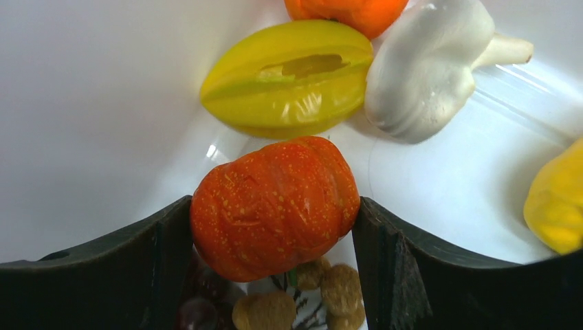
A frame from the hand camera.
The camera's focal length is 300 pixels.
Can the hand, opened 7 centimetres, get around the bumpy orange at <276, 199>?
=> Yes.
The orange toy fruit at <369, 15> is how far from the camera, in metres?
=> 0.15 metres.
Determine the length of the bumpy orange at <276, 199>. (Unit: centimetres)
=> 7 centimetres.
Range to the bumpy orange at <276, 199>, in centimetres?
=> 10 centimetres.
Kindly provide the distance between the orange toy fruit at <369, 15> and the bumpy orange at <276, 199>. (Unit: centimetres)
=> 11 centimetres.
